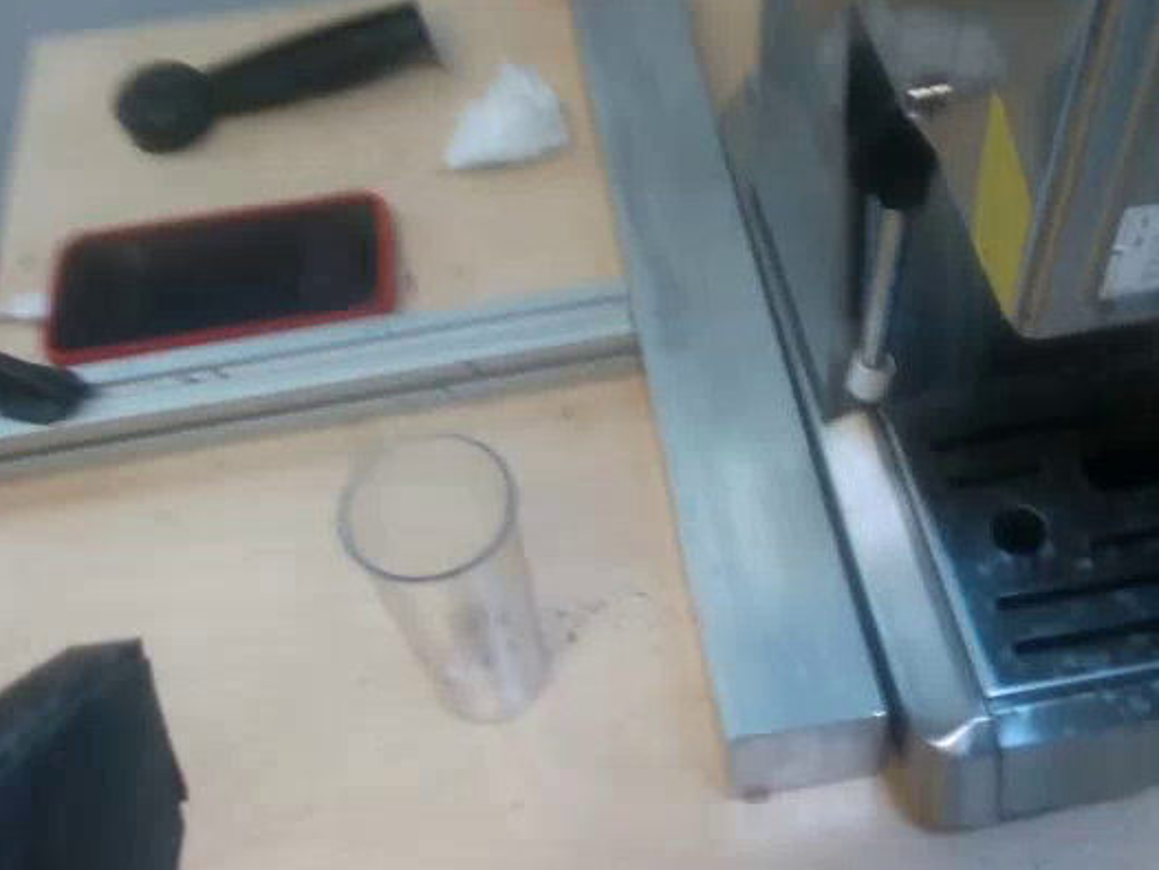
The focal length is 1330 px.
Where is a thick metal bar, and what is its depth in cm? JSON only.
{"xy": [798, 694], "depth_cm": 41.5}
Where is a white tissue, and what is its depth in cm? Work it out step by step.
Pixel: (514, 126)
Endpoints: (454, 130), (557, 99)
Size in pixels = sqrt((557 - 454)^2 + (130 - 99)^2) = 108 px
Real size ≈ 5.0 cm
Distance from the camera = focal length * real size / size in pixels = 1330 * 5.0 / 108 = 61.6 cm
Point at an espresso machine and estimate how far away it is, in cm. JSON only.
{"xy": [1034, 139], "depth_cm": 24.4}
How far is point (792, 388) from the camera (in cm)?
48.5
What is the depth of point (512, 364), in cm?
53.9
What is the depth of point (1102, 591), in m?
0.42
